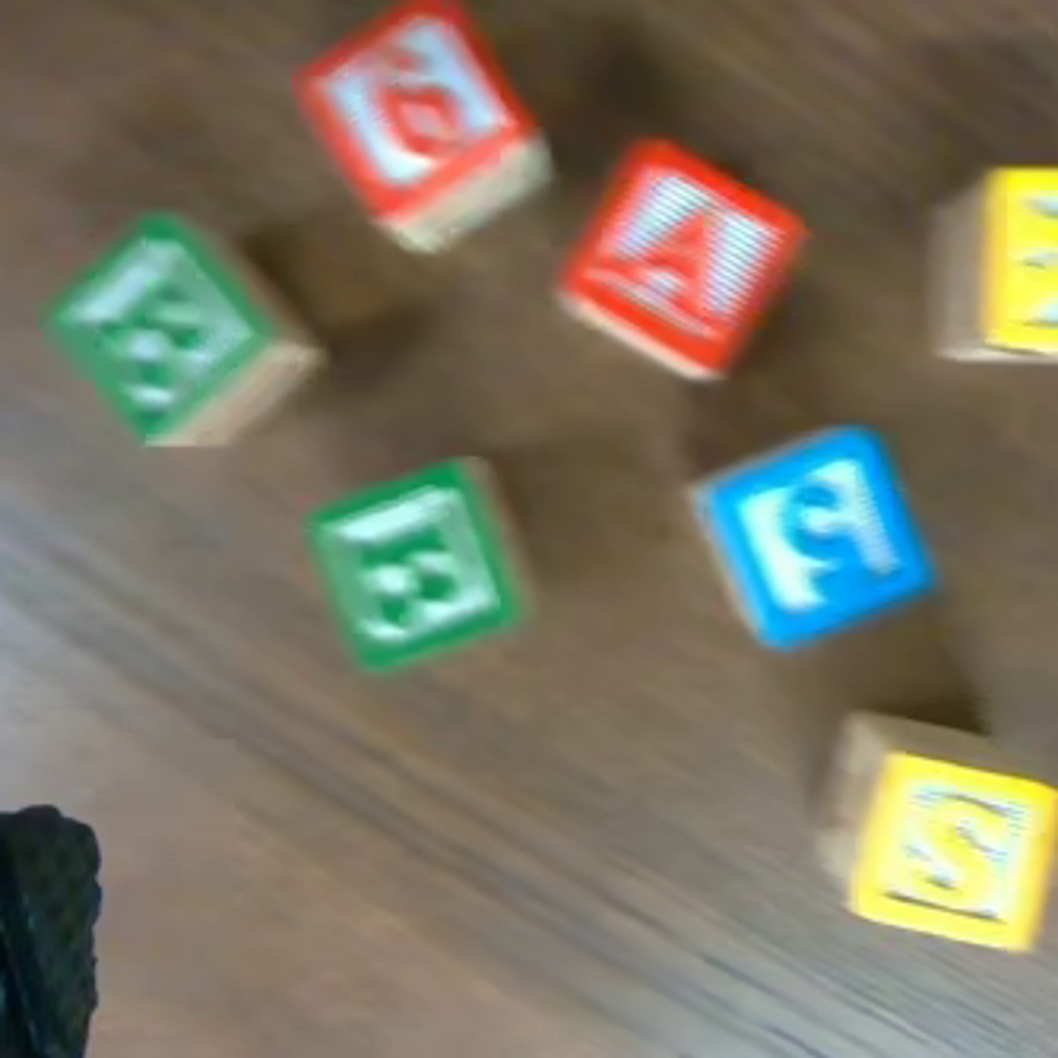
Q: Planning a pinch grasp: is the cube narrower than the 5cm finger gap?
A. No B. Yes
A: B. Yes
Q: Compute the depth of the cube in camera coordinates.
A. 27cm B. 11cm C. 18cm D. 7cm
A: C. 18cm
